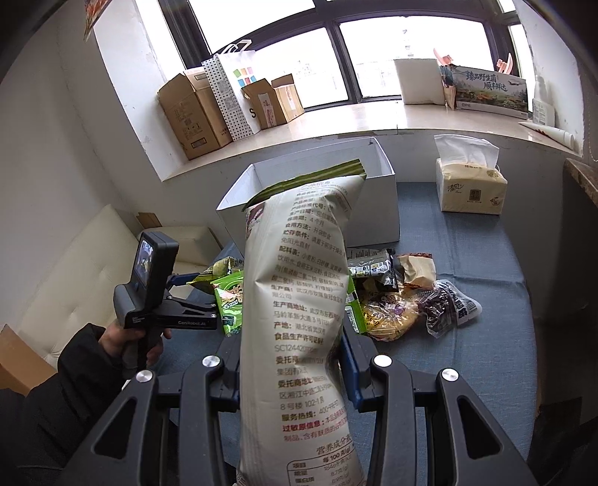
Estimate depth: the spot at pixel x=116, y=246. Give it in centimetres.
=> 99.7 cm
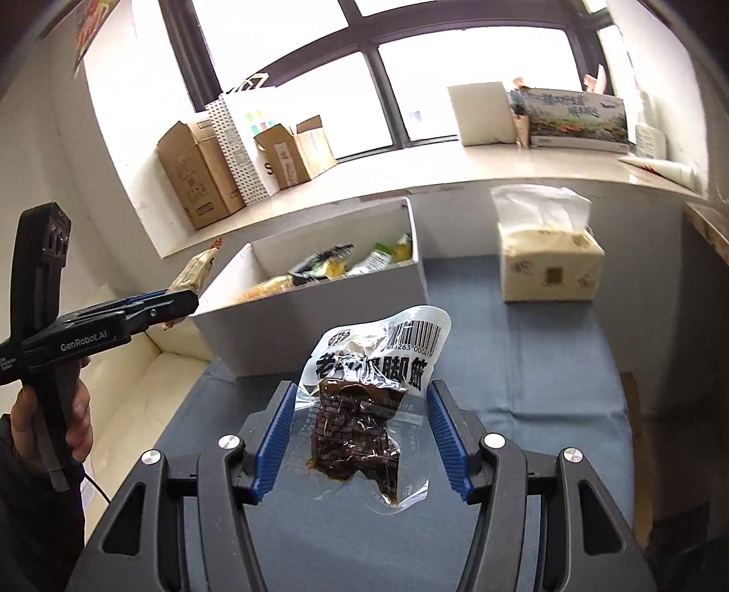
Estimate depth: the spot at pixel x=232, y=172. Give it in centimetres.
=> 76.5 cm
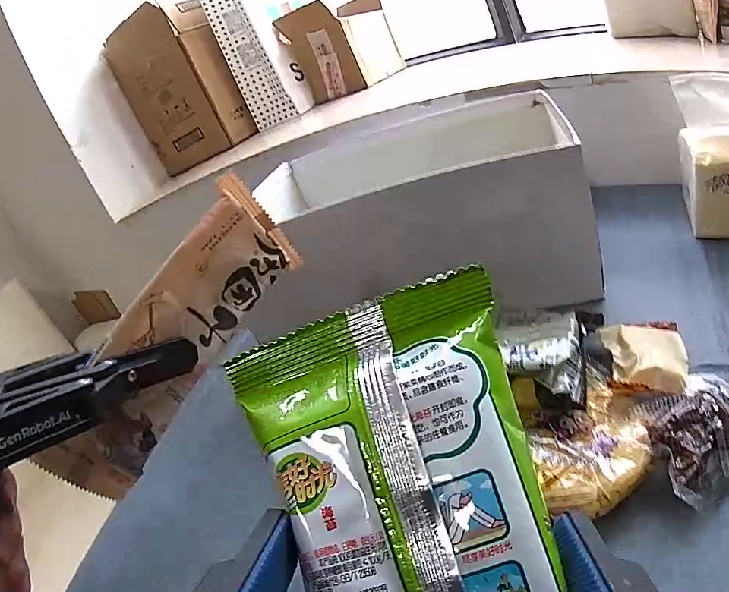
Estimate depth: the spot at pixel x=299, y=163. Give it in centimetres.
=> 51.5 cm
